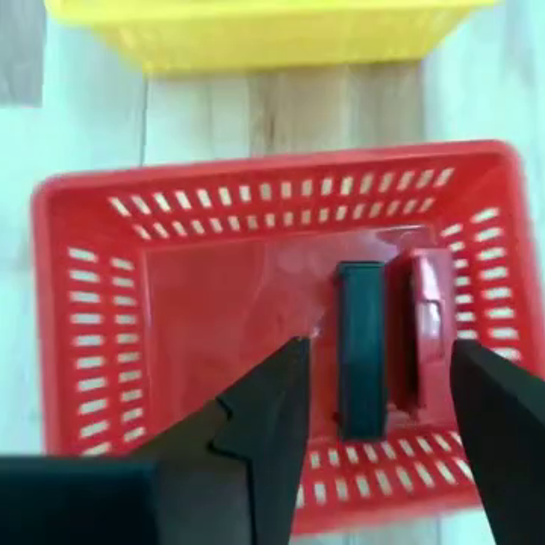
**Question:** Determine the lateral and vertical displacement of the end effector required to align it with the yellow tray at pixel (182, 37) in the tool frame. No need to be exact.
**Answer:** 6 centimetres to the left, 7 centimetres up

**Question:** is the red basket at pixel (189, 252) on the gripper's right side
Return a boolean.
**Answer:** false

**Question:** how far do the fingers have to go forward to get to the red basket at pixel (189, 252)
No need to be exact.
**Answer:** about 10 centimetres

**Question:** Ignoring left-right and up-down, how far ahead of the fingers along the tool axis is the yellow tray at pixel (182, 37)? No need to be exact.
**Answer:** about 10 centimetres

